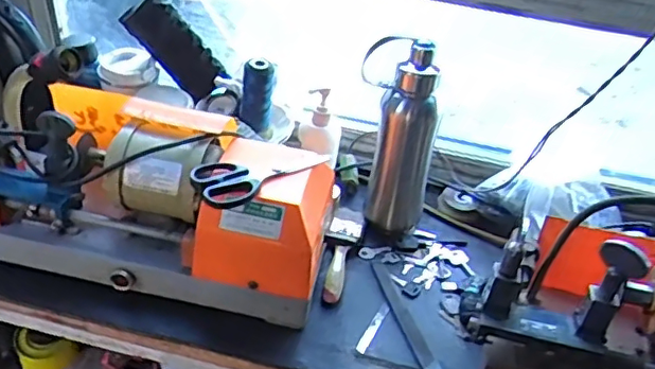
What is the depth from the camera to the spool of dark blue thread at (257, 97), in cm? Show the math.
Edges: (264, 58), (255, 133)
Physical size across the view ~ 10.5 cm
Apparent size = sqrt((264 - 255)**2 + (133 - 58)**2) = 76 px
Focal length ~ 620 px
Distance = focal length * physical size / apparent size = 620 * 10.5 / 76 = 85.7 cm
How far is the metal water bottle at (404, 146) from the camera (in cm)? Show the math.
Edges: (399, 37), (399, 234)
Physical size across the view ~ 25.4 cm
Apparent size = 234 - 37 = 197 px
Distance = focal length * physical size / apparent size = 620 * 25.4 / 197 = 79.9 cm
